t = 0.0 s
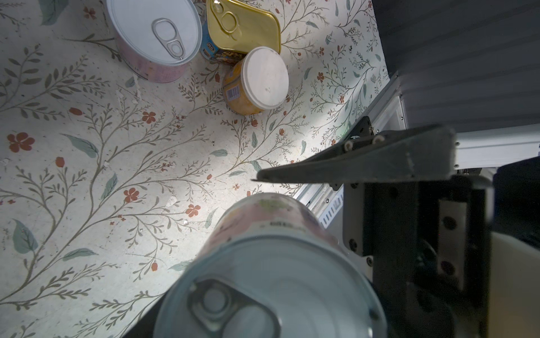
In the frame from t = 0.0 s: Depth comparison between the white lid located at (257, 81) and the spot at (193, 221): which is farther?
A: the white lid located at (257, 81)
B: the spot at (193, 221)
B: the spot at (193, 221)
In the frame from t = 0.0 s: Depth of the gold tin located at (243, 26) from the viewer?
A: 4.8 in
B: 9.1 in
B: 9.1 in
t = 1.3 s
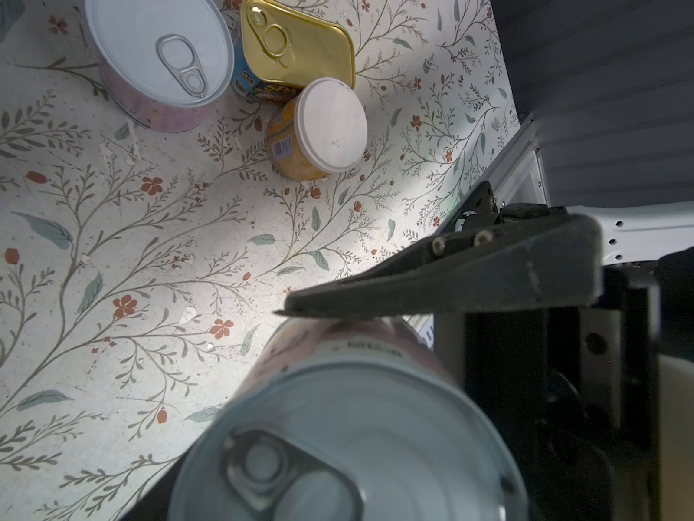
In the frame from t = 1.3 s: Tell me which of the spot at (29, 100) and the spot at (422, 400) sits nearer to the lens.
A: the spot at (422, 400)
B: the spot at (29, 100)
A: the spot at (422, 400)
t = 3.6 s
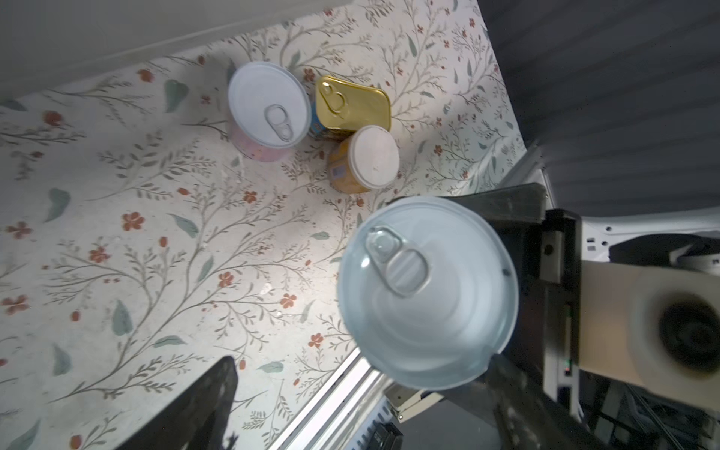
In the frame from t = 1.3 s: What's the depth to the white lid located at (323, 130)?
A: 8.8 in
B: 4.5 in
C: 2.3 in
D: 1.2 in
A: 8.8 in
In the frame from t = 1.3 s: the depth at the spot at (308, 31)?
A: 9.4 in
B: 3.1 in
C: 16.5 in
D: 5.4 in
A: 9.4 in
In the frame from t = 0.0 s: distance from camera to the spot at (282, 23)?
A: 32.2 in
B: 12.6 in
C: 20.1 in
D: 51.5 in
B: 12.6 in
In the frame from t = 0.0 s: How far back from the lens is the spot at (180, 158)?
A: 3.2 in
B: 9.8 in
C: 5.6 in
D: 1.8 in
B: 9.8 in
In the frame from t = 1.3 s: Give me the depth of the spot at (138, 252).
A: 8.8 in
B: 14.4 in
A: 8.8 in
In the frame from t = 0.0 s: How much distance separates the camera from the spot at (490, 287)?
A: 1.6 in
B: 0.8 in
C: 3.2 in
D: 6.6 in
C: 3.2 in
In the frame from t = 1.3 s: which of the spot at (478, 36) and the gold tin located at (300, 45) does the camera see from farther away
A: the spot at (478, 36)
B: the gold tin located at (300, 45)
A: the spot at (478, 36)
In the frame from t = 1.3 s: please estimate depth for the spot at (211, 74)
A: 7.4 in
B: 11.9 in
A: 7.4 in
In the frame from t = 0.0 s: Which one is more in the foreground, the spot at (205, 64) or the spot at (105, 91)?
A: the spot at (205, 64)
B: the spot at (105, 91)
B: the spot at (105, 91)
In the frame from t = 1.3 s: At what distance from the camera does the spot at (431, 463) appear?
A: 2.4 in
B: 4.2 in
A: 2.4 in
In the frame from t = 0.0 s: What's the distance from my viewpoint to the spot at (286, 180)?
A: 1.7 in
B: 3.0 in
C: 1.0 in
B: 3.0 in
